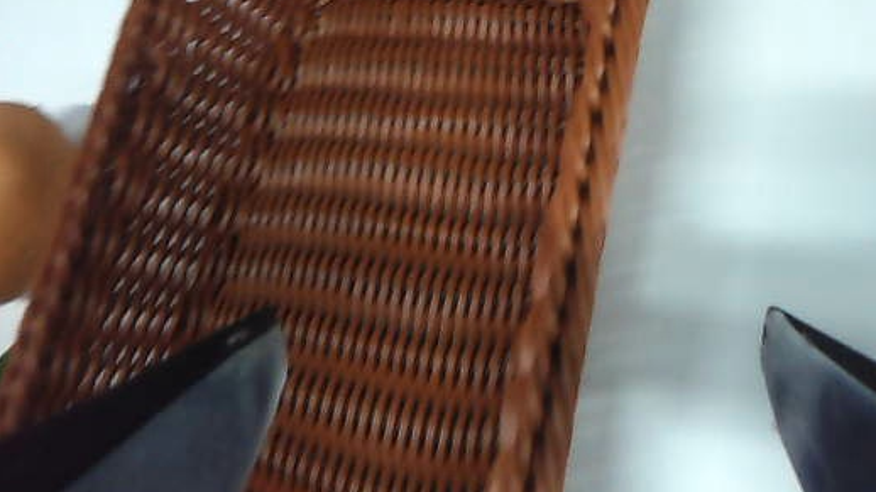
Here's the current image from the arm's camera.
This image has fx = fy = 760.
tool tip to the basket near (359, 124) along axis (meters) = 0.18
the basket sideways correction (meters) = left: 0.07
